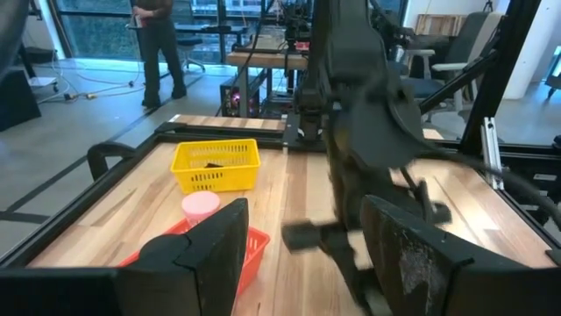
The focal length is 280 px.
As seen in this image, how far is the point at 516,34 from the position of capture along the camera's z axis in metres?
0.508

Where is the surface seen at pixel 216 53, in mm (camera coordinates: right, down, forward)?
(-1036, -1684, 4430)

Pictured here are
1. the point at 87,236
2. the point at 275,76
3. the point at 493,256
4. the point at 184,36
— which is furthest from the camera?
the point at 184,36

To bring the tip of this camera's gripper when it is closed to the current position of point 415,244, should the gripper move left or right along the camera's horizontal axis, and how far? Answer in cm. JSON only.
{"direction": "right", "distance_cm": 2.4}

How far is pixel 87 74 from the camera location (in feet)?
13.902

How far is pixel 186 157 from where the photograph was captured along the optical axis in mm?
565

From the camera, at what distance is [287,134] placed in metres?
0.689

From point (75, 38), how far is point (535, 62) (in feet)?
21.230

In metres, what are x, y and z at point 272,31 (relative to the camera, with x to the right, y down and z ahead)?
(-0.083, -1.060, 2.315)

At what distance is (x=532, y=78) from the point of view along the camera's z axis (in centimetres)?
367.0

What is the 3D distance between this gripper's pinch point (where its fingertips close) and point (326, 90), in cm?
20.1

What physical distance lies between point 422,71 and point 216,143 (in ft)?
9.119

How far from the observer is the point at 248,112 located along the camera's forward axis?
205.6 centimetres

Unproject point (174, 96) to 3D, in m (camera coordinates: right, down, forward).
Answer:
(-1.358, -0.806, 3.578)

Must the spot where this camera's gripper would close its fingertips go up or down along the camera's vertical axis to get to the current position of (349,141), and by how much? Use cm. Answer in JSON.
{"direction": "up", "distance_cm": 3.4}

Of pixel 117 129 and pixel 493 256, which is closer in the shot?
pixel 493 256

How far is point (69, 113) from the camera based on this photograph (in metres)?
3.114

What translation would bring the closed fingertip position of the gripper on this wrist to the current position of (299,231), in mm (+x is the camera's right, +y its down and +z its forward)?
(7, 52, 176)

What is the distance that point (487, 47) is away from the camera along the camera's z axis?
21.39 inches

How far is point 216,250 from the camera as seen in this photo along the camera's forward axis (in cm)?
6.7

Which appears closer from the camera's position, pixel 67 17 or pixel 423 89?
pixel 423 89

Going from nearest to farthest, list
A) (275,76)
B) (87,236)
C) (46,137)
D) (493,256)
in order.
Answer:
(493,256) < (87,236) < (46,137) < (275,76)

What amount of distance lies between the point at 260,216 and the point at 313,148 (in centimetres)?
24.4

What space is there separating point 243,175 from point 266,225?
101 millimetres

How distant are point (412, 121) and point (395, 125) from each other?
13 mm

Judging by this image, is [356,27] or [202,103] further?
[202,103]

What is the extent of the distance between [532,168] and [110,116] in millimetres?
3504
